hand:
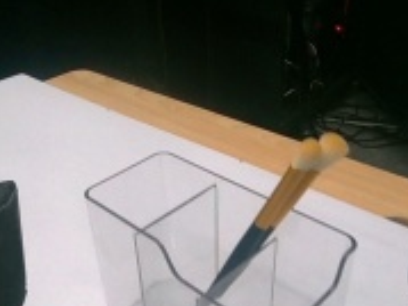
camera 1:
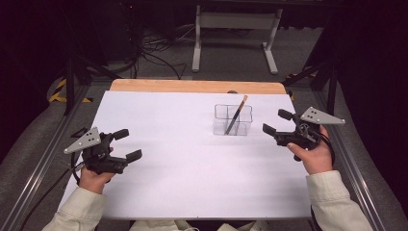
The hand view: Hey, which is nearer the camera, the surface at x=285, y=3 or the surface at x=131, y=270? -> the surface at x=131, y=270
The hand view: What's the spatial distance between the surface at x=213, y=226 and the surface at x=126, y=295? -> around 0.06 meters
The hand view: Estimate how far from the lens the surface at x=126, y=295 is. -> around 0.27 meters
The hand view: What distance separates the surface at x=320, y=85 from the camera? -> around 1.99 meters
